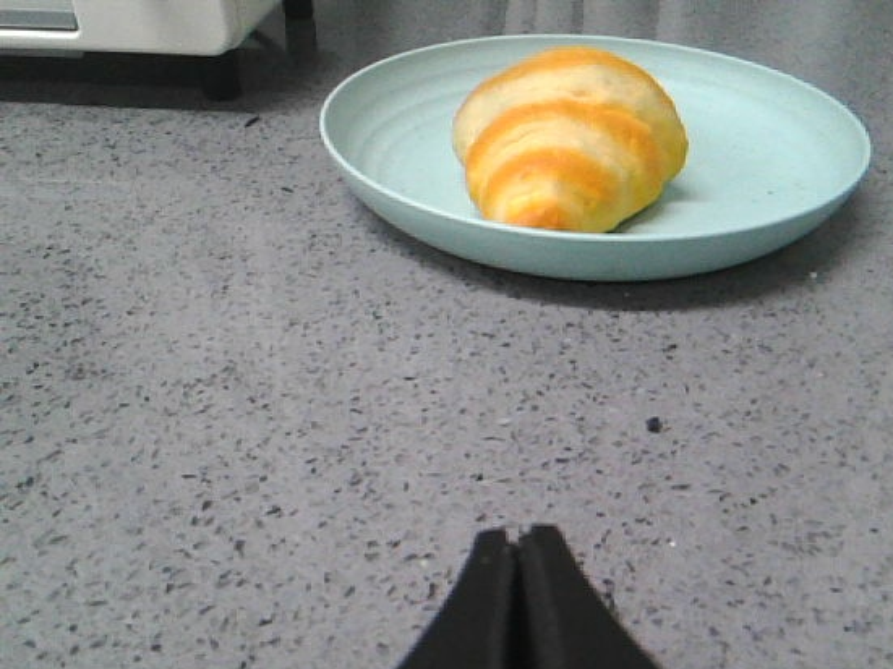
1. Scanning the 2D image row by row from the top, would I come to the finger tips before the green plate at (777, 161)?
No.
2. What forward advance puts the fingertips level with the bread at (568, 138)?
Looks like 16.7 cm.
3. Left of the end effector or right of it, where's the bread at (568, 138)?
I'm going with right.
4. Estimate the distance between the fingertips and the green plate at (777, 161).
approx 26.4 cm
